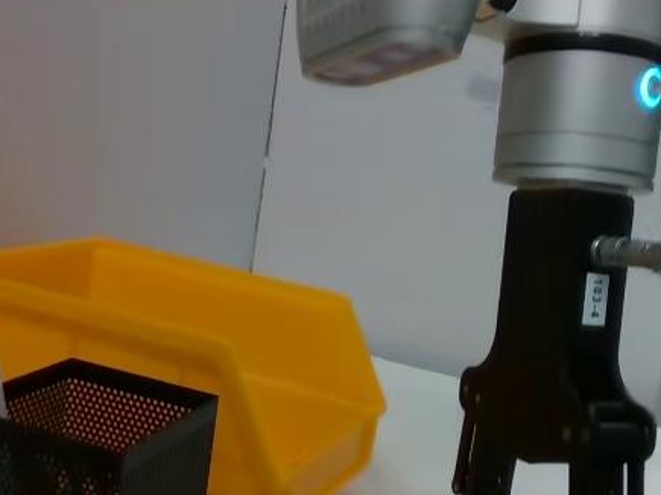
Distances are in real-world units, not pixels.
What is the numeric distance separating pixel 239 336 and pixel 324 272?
12.93 inches

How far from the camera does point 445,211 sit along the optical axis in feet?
2.770

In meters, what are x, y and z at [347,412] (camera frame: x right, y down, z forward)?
(0.010, 0.096, 0.536)

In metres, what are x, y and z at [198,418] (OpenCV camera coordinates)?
(-0.051, 0.067, 0.361)

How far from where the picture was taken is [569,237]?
32.7cm

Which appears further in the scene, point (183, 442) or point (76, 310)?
point (76, 310)

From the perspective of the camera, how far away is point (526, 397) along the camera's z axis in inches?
13.26

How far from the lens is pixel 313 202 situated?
881 mm

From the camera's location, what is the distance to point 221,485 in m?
0.433

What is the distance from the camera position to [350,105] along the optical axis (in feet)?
2.811

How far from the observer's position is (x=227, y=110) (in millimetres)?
799

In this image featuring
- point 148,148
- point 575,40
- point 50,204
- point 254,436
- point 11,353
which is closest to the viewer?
point 575,40

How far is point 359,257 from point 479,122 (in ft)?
0.553

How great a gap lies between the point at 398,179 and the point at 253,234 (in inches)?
6.02

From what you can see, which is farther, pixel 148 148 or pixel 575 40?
pixel 148 148

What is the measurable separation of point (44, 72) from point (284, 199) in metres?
0.341

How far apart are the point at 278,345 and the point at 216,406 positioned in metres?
0.182

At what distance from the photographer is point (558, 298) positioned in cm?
32.9

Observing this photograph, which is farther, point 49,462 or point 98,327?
point 98,327

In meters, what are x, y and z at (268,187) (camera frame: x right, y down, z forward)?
(-0.060, -0.057, 0.892)

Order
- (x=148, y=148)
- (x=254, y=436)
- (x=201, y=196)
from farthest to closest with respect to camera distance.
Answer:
1. (x=201, y=196)
2. (x=148, y=148)
3. (x=254, y=436)

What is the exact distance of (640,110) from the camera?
325 mm

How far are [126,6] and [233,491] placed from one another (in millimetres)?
360
